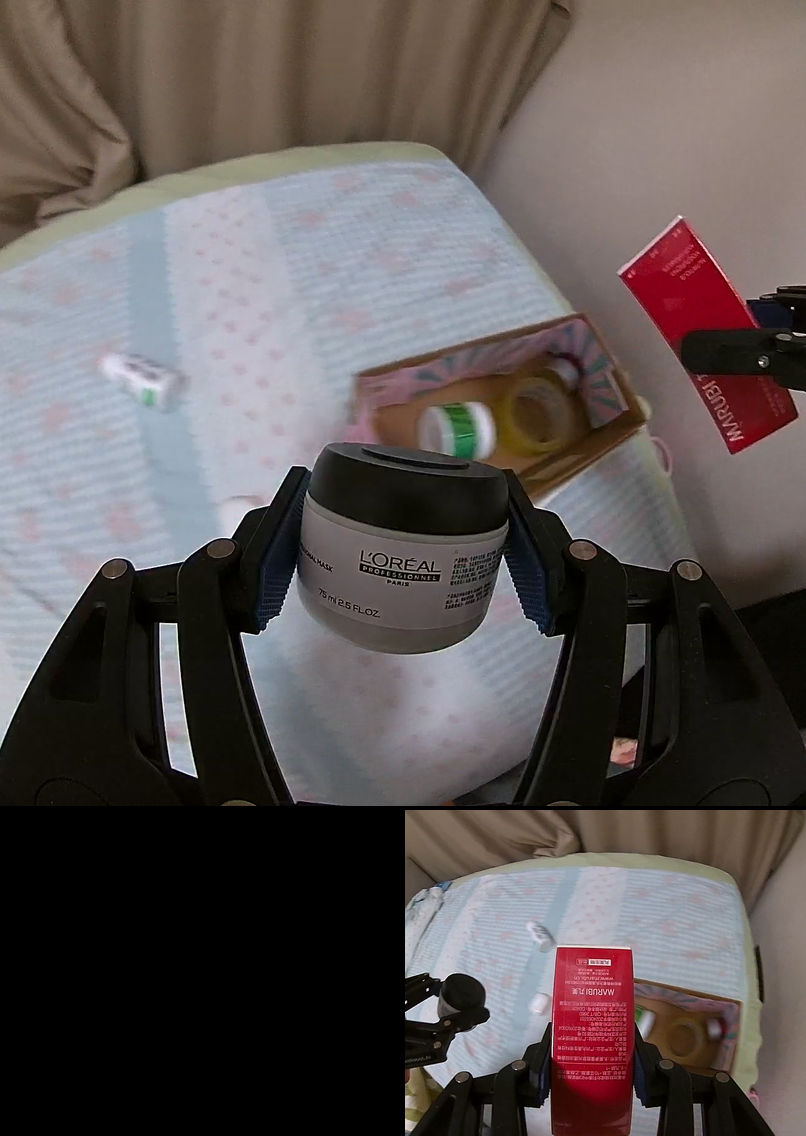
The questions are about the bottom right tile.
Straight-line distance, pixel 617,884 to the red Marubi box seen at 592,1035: 61 cm.
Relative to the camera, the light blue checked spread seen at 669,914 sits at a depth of 52 cm.
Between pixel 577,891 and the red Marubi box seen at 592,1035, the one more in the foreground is the red Marubi box seen at 592,1035.
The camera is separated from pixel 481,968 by 57 cm.
